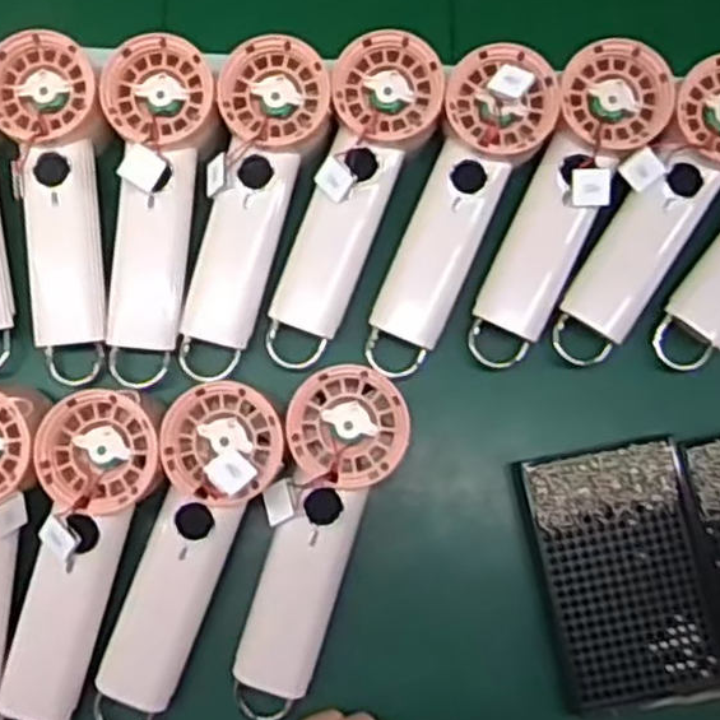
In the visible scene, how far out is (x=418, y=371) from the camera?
0.512 meters

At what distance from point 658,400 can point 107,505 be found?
0.313 m

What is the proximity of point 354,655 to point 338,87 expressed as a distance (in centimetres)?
31.4

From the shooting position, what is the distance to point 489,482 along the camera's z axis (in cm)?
51.7

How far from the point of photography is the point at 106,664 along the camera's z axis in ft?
1.537

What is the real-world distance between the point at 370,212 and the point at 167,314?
0.130 meters

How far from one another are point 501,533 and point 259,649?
0.151 meters

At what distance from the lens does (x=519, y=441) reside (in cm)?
51.8

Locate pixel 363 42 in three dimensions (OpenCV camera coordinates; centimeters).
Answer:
(0.2, -18.0, 49.1)

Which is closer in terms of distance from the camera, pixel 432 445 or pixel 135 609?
pixel 135 609

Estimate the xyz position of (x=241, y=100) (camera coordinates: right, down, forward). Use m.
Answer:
(-0.068, -0.149, 0.495)

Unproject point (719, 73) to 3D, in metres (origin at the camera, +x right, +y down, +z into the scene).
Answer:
(0.205, -0.164, 0.500)

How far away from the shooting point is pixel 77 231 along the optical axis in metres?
0.500

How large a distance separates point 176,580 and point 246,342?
0.445ft

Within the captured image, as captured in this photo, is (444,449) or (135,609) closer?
(135,609)

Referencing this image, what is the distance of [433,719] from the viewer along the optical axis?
0.488 meters

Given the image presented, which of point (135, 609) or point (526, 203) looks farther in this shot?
point (526, 203)

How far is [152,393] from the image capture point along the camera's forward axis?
503mm

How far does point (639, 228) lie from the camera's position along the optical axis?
0.510m

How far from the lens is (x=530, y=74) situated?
485 millimetres

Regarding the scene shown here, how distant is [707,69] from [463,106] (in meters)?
0.141
